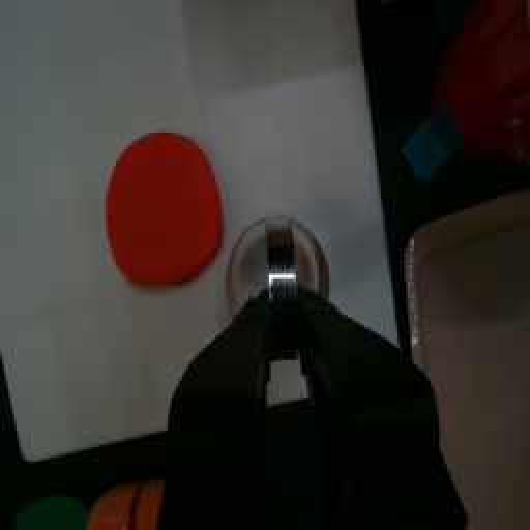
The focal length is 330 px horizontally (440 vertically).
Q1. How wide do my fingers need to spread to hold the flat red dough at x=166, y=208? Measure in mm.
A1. 79 millimeters.

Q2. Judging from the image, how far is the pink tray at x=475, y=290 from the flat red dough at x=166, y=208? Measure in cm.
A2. 22.6 centimeters.

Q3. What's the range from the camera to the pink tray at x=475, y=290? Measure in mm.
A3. 236 millimeters.

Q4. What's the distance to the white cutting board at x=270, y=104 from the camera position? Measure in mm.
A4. 217 millimeters.

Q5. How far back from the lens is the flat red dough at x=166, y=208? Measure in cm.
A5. 21.8 centimeters.

